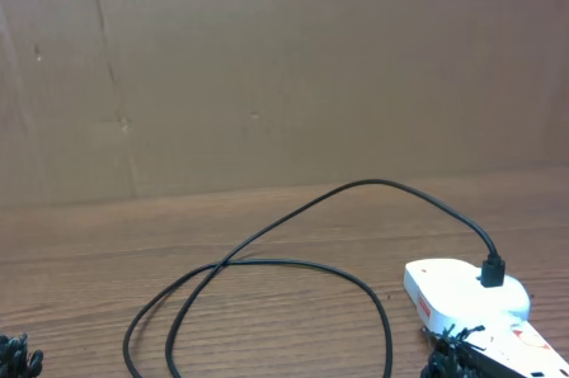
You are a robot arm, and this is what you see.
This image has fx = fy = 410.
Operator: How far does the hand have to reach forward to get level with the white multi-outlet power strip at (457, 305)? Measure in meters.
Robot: Moving straight along its axis, the tool tip reaches the level of the white multi-outlet power strip at (457, 305) after 0.164 meters.
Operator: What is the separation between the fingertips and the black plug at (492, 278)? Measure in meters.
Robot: Straight-line range from the fingertips to the black plug at (492, 278): 0.273 meters.
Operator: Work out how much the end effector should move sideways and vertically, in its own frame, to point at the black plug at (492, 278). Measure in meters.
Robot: To line the gripper up with the black plug at (492, 278) in its own frame, it should move 0.186 meters right and 0.097 meters down.
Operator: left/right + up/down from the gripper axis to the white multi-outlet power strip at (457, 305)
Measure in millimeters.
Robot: The in-plane displacement from the gripper axis to the white multi-outlet power strip at (457, 305) amounts to 160 millimeters right and 113 millimeters down.
